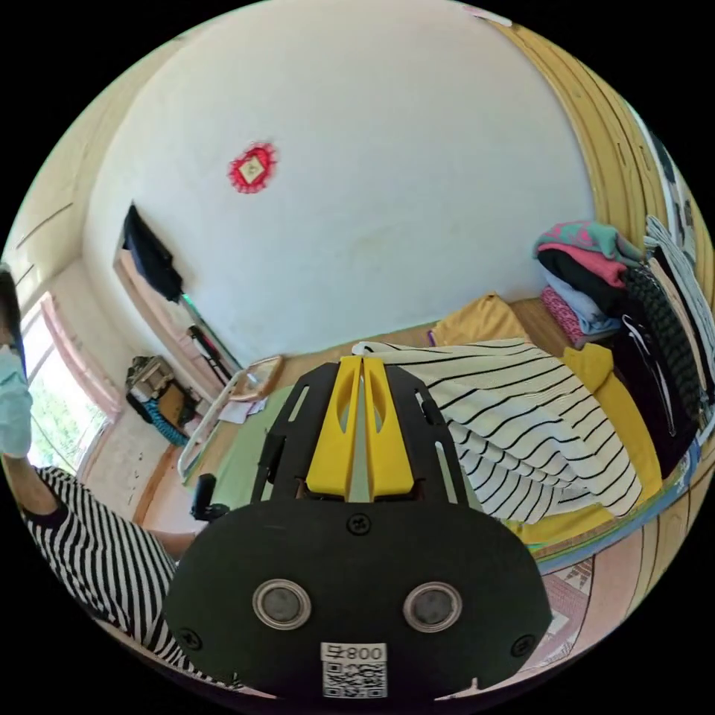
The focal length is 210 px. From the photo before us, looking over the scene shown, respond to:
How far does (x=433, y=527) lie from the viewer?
4.3 cm

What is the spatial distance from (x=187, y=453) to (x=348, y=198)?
62.29 inches

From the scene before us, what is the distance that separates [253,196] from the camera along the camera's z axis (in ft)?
2.53

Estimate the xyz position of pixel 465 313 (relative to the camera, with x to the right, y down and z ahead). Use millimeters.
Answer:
(448, -214, 818)

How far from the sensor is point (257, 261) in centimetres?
103.1

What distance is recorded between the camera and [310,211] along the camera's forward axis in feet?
2.67

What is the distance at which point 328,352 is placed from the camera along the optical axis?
4.162ft

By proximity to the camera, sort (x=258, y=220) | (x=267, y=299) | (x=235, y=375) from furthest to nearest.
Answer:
(x=235, y=375) → (x=267, y=299) → (x=258, y=220)

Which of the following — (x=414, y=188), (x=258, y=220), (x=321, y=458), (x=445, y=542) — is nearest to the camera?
(x=445, y=542)

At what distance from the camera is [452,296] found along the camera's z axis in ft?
3.16

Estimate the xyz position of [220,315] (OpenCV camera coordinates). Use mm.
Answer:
(-1068, -363, 1362)

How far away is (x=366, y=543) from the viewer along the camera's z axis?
40mm

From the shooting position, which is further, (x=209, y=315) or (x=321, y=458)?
(x=209, y=315)

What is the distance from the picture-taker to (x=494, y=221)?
0.67 metres

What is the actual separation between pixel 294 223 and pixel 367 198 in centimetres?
37.7

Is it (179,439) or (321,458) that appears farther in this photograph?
(179,439)

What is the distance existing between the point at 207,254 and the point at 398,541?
1587mm

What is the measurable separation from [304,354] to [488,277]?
117.9cm

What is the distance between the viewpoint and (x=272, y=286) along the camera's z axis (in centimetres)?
113.0

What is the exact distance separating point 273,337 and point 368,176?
1.16 meters

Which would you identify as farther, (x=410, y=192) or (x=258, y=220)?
(x=258, y=220)

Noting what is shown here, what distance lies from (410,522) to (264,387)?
4.434 feet

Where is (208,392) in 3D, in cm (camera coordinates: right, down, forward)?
(-186.6, 35.3, 214.3)
